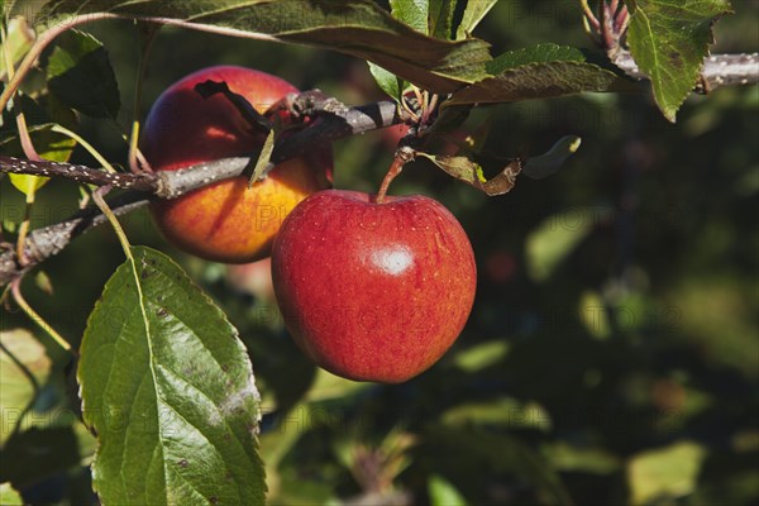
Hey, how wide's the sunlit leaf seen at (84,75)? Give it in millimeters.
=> 25 mm.
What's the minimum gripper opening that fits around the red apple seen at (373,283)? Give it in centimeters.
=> 7.2 cm.
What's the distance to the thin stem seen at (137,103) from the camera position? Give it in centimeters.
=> 50.4 cm.
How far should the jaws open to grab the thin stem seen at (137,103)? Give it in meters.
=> 0.002 m.
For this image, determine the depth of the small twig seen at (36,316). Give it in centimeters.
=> 50.6 cm.
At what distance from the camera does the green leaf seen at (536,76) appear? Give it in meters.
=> 0.434 m.
